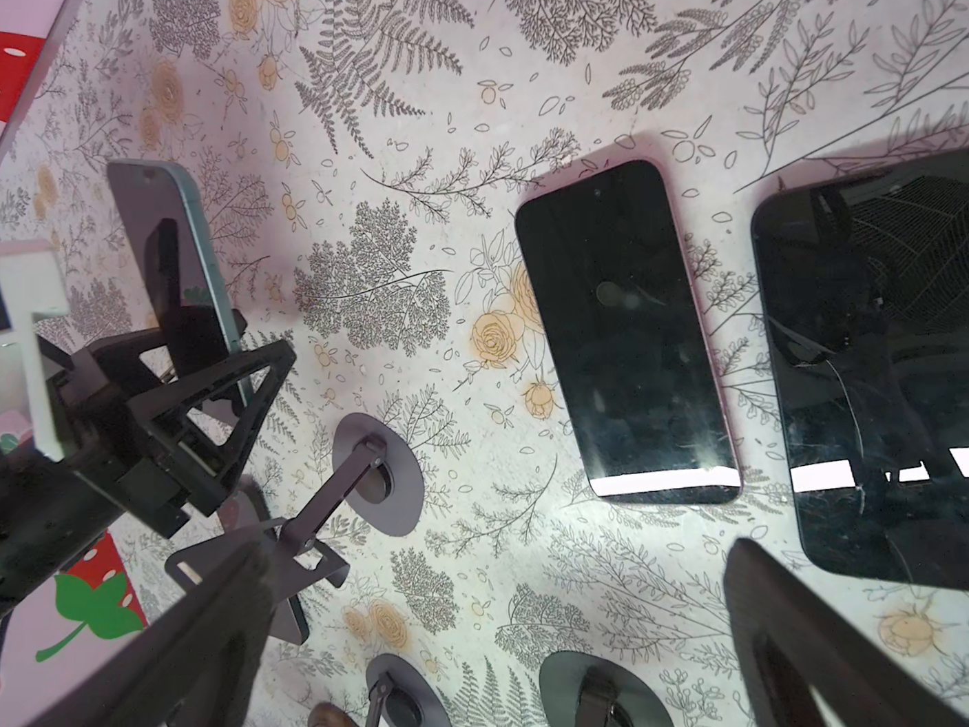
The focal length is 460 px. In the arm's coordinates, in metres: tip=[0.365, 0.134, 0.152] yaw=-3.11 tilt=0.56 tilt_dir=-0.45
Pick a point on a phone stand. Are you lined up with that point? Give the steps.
Phone stand: at (596, 696)
Spot straight below the gripper: (645, 372)
Error right in the picture ≈ -0.016 m
Error up in the picture ≈ -0.187 m
Picture right, in the arm's axes = (cos(yaw), sin(yaw)) = (cos(-3.11), sin(-3.11)) = (-1.000, -0.032)
Picture up, in the arm's axes = (-sin(yaw), cos(yaw)) = (0.032, -1.000)
Move = error right × picture right + error up × picture up = -0.016 × (-1.000, -0.032) + (-0.187) × (0.032, -1.000) = (0.010, 0.188) m
Target = tip + move = (0.365, 0.134) + (0.010, 0.188) = (0.375, 0.322) m
Length of the move = √(0.010² + 0.188²) = 0.188 m
Lined up (within 0.02 m)? 0.188 ≥ 0.02, so no
